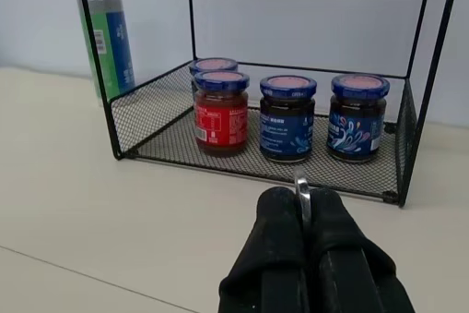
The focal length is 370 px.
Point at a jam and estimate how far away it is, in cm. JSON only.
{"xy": [358, 102], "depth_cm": 34.8}
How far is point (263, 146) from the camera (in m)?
0.380
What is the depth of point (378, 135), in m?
0.367
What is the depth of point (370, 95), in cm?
34.3
